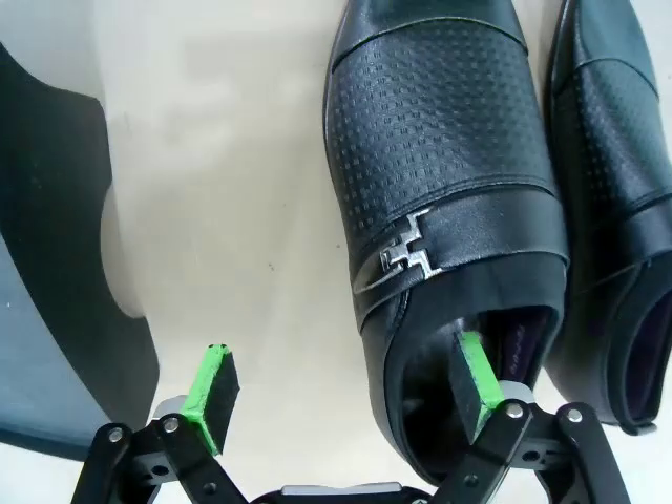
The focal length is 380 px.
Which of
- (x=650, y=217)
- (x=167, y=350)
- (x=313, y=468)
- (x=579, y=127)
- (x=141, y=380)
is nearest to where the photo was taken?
(x=650, y=217)

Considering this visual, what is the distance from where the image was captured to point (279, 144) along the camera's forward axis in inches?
7.09

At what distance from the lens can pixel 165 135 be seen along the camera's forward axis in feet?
0.561

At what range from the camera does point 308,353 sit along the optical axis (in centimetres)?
22.6

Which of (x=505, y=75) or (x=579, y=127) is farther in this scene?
(x=579, y=127)

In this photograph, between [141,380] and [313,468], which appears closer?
[141,380]

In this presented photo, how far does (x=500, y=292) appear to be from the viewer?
11.0cm

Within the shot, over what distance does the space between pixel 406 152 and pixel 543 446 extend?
0.104m

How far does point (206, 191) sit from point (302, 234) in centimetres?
5.5

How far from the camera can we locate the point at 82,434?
0.529 ft

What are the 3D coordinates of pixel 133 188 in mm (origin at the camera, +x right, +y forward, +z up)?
(-106, 179, 38)

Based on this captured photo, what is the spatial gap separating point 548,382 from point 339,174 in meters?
0.238

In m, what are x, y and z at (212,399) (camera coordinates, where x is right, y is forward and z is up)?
(-0.038, 0.108, -0.042)

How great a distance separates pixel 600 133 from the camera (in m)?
0.151

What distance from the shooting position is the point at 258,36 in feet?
0.520

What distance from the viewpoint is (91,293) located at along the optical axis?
15.3cm

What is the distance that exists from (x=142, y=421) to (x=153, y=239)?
0.101 m

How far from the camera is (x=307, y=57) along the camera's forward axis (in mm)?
165

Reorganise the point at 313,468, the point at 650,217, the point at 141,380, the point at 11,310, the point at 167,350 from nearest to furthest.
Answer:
the point at 11,310
the point at 650,217
the point at 141,380
the point at 167,350
the point at 313,468

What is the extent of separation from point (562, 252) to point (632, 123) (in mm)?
95

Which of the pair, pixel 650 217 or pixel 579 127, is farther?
pixel 579 127

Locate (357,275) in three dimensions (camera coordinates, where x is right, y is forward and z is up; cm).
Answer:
(0.8, 14.9, -0.5)

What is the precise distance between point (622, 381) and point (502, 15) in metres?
0.188
